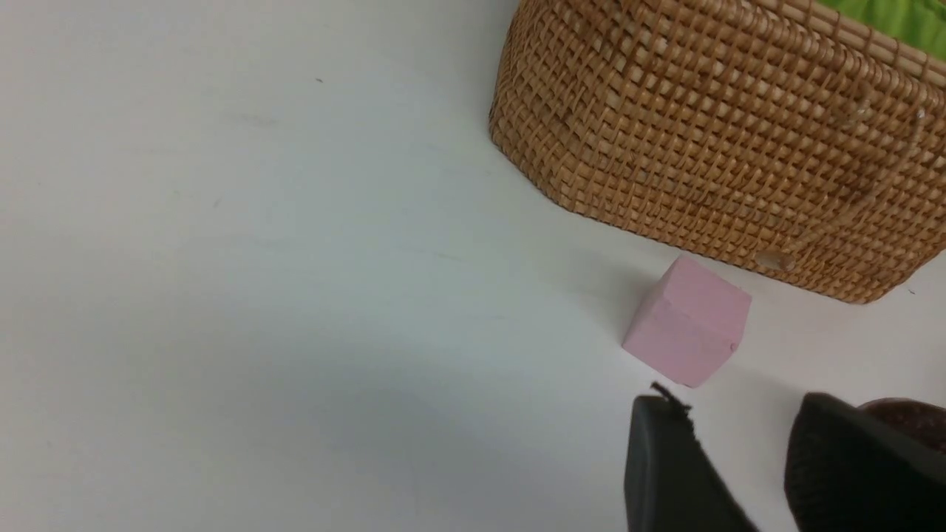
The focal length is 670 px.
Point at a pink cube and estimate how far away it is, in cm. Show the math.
Pixel: (688, 326)
Edges: (660, 372), (719, 277)
Size in the image = √((719 - 660)² + (372 - 277)²) = 112 px
Actual size ≈ 4.6 cm
Distance from the camera = focal length · actual size / size in the image = 670 · 4.6 / 112 = 27.5 cm
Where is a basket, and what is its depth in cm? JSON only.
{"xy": [720, 123], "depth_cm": 28.7}
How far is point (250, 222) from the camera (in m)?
0.251
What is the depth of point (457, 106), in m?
0.354
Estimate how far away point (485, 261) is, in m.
0.284
